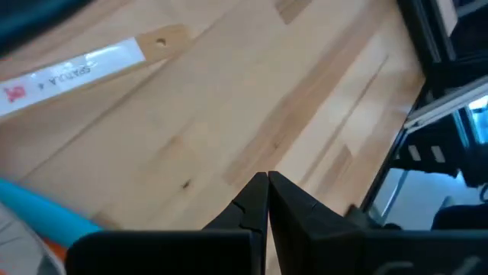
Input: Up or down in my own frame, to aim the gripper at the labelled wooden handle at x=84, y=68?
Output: Shift up.
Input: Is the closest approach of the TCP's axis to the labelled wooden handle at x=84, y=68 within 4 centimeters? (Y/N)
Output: N
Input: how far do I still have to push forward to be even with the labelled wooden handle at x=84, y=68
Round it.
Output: 0.02 meters or so.
